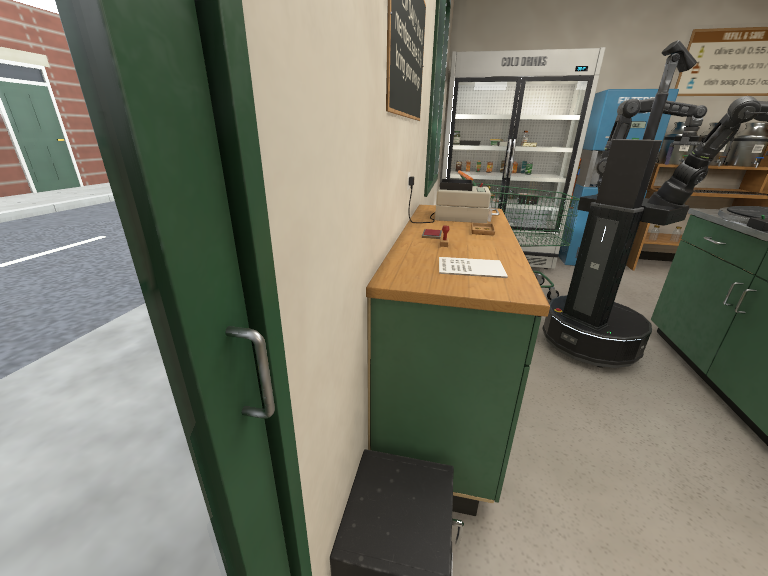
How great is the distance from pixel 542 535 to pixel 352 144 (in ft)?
4.723

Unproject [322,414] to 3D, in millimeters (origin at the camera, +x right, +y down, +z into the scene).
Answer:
(-130, 268, 730)

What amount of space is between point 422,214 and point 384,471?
1.282 m

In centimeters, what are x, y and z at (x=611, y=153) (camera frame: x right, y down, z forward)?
(119.3, -70.5, 181.0)

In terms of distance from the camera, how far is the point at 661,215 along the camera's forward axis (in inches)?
68.78

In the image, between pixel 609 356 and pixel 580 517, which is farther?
pixel 609 356

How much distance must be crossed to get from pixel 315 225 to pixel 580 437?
169.3 cm

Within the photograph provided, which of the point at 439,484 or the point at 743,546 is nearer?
the point at 439,484

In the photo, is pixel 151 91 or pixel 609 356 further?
pixel 609 356

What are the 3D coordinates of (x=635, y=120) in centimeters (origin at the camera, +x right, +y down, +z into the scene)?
(231.0, -153.8, 317.0)

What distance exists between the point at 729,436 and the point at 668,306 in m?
0.922

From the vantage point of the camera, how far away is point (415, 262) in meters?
1.189

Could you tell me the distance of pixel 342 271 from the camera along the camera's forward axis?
0.768 metres

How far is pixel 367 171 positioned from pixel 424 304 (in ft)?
1.291

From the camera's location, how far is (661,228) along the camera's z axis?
12.739 ft

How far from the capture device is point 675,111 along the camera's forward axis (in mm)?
1879

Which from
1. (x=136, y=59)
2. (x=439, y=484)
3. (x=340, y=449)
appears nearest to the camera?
(x=136, y=59)

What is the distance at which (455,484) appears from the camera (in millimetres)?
1246

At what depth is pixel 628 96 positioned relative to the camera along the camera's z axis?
3.111 m

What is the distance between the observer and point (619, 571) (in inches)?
44.74

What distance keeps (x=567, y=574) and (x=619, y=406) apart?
1.008m

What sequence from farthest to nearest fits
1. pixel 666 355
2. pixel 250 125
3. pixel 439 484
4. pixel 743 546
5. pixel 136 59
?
pixel 666 355 → pixel 743 546 → pixel 439 484 → pixel 250 125 → pixel 136 59

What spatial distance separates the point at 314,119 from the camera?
54.8 centimetres
